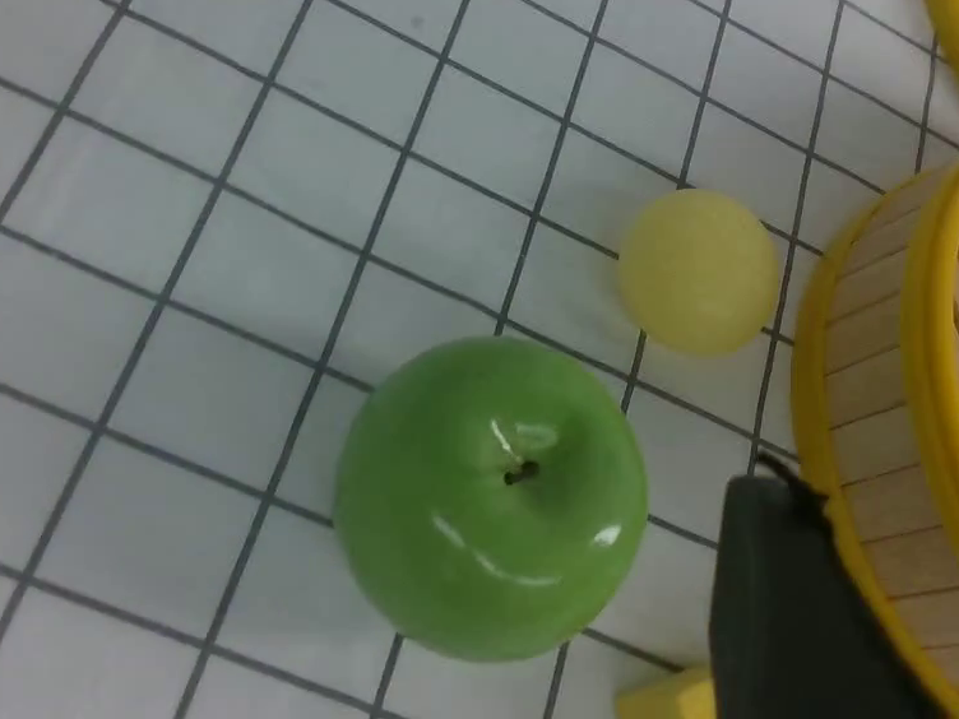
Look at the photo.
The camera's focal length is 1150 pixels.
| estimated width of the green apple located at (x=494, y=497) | 8cm. |
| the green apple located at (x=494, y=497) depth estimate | 26cm. |
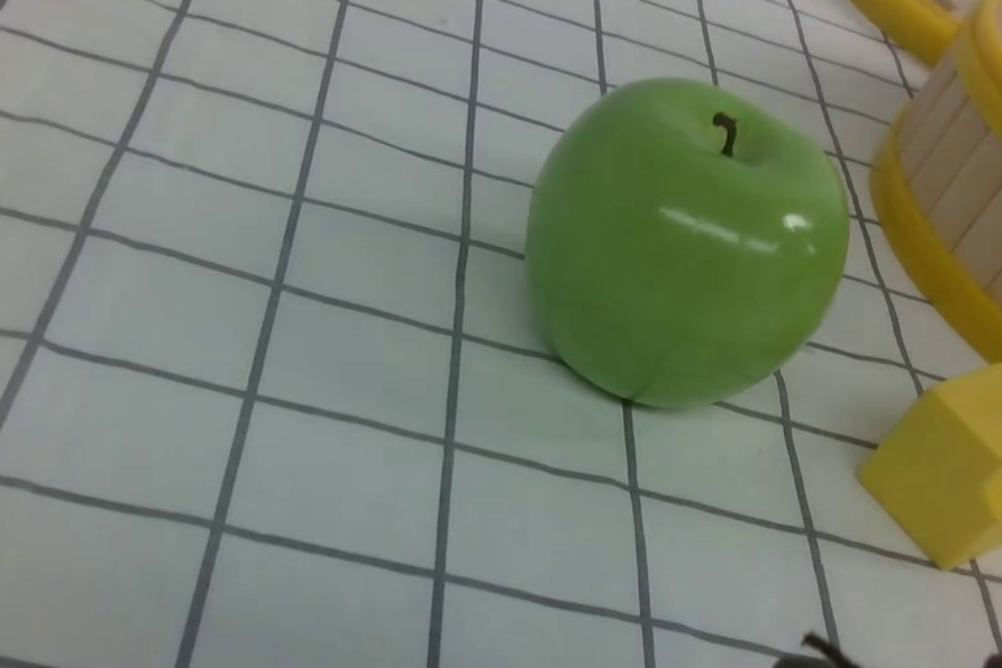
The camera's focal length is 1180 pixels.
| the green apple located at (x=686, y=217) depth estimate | 26cm. |
